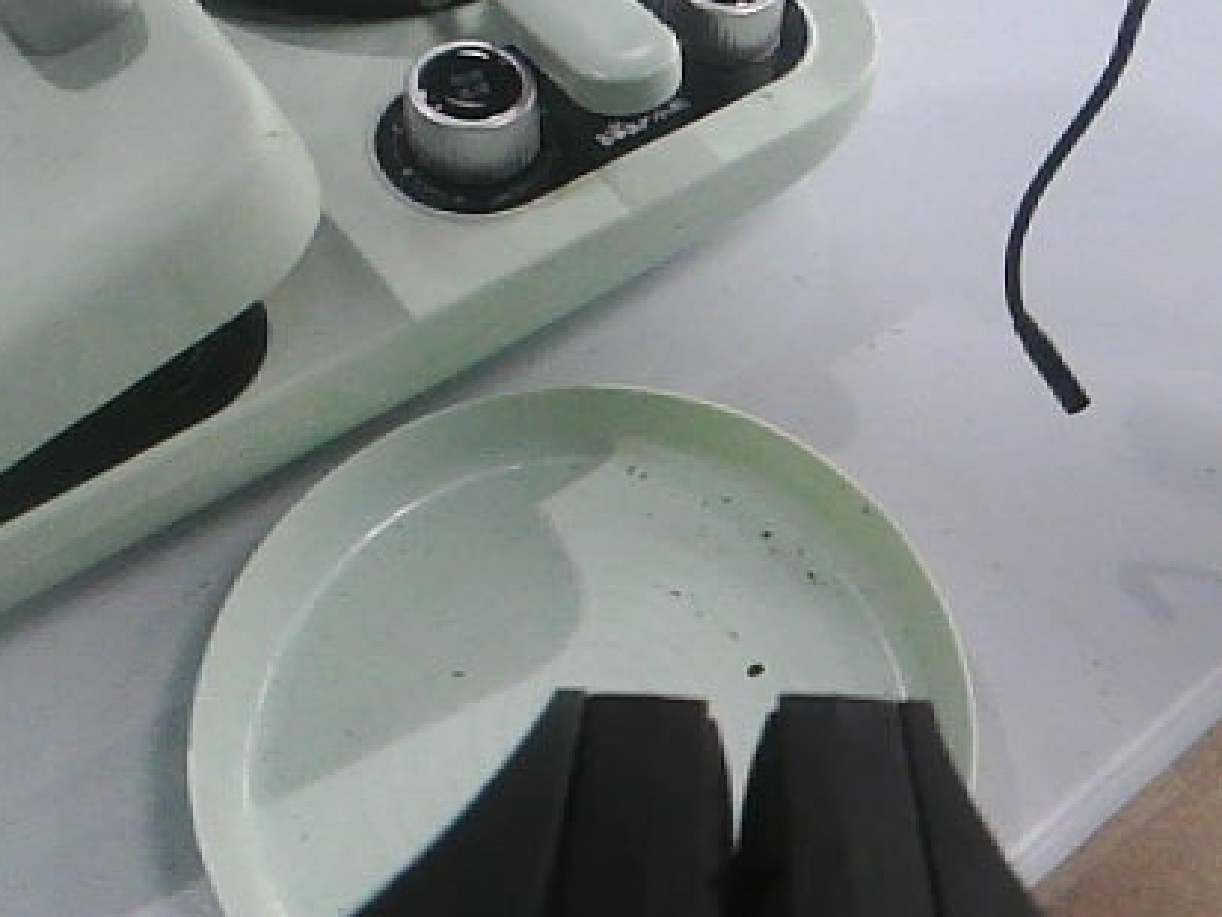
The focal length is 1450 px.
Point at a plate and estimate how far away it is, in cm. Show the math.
Location: (520, 550)
Opposite edges: (190, 733), (902, 539)
Size in the image = sqrt((902 - 190)^2 + (733 - 539)^2) = 738 px
True size ≈ 18.2 cm
Depth = focal length * true size / size in the image = 1450 * 18.2 / 738 = 35.8 cm
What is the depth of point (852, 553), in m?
0.393
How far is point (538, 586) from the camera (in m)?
0.383
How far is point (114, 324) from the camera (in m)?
0.292
